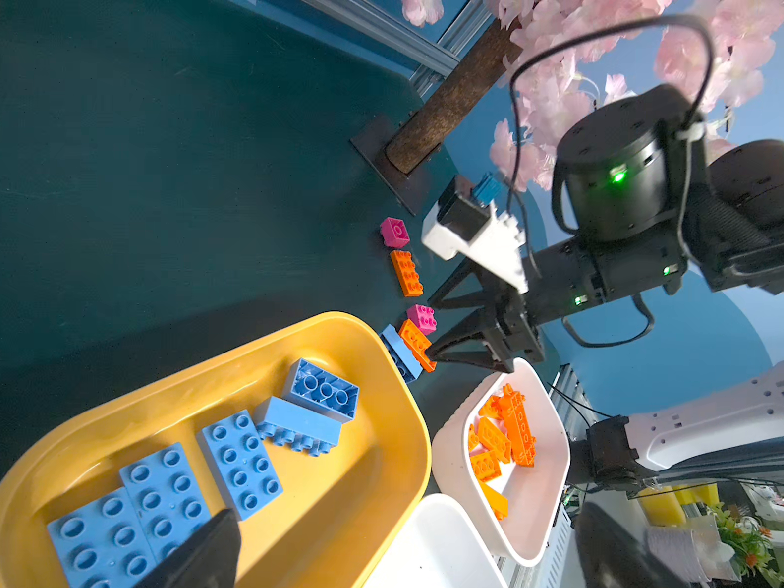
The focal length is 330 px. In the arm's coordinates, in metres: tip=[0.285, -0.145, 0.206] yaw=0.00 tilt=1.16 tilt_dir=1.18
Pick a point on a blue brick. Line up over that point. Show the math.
Blue brick: pixel (98, 540)
Where the gripper would land: (202, 538)
Error right in the image ≈ -0.055 m
Error up in the image ≈ -0.001 m
Image right, in the arm's axes = (cos(yaw), sin(yaw)) = (cos(0.00), sin(0.00)) = (1.000, 0.000)
Image up, in the arm's axes = (-sin(yaw), cos(yaw)) = (0.000, 1.000)
Move = error right × image right + error up × image up = -0.055 × (1.000, 0.000) + (-0.001) × (0.000, 1.000) = (-0.055, -0.001) m
New position = tip + move = (0.285, -0.145) + (-0.055, -0.001) = (0.230, -0.146) m
Distance to move = √((-0.055)² + (-0.001)²) = 0.055 m
Lined up before the move (within 0.02 m)? 0.055 ≥ 0.02, so no
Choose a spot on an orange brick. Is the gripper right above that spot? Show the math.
Orange brick: pixel (409, 279)
Where the gripper would land: (202, 538)
Error right in the image ≈ 0.175 m
Error up in the image ≈ 0.284 m
Image right, in the arm's axes = (cos(yaw), sin(yaw)) = (cos(0.00), sin(0.00)) = (1.000, 0.000)
Image up, in the arm's axes = (-sin(yaw), cos(yaw)) = (0.000, 1.000)
Move = error right × image right + error up × image up = 0.175 × (1.000, 0.000) + 0.284 × (0.000, 1.000) = (0.175, 0.284) m
New position = tip + move = (0.285, -0.145) + (0.175, 0.284) = (0.460, 0.139) m
Distance to move = √(0.175² + 0.284²) = 0.334 m
Lined up (within 0.02 m)? 0.334 ≥ 0.02, so no
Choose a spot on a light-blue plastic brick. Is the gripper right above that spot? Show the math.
Light-blue plastic brick: pixel (313, 389)
Where the gripper would land: (202, 538)
Error right in the image ≈ 0.051 m
Error up in the image ≈ 0.101 m
Image right, in the arm's axes = (cos(yaw), sin(yaw)) = (cos(0.00), sin(0.00)) = (1.000, 0.000)
Image up, in the arm's axes = (-sin(yaw), cos(yaw)) = (0.000, 1.000)
Move = error right × image right + error up × image up = 0.051 × (1.000, 0.000) + 0.101 × (0.000, 1.000) = (0.051, 0.101) m
New position = tip + move = (0.285, -0.145) + (0.051, 0.101) = (0.336, -0.044) m
Distance to move = √(0.051² + 0.101²) = 0.113 m
Lined up (within 0.02 m)? 0.113 ≥ 0.02, so no
